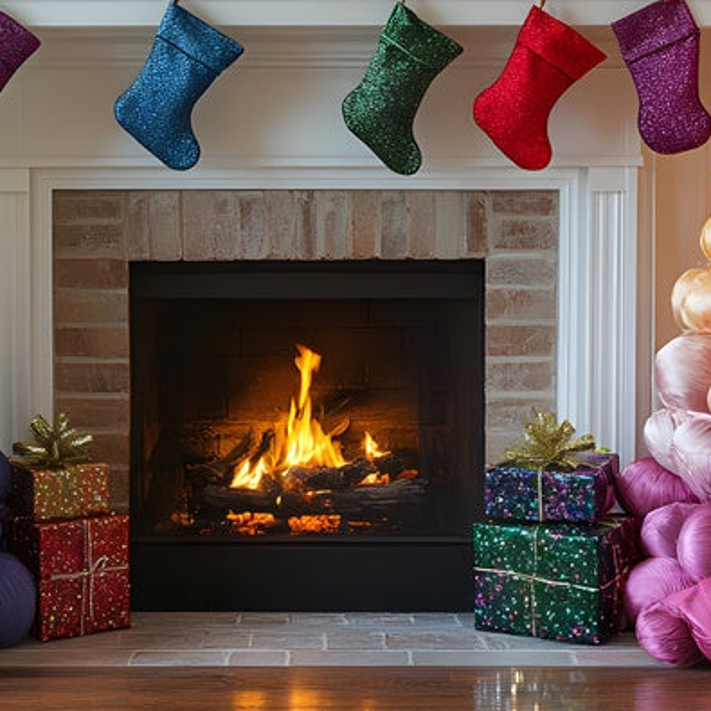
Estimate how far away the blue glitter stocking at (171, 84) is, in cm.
281.6
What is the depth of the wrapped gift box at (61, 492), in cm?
284.0
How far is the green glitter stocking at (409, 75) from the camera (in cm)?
282.0
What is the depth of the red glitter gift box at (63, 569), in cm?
284.0
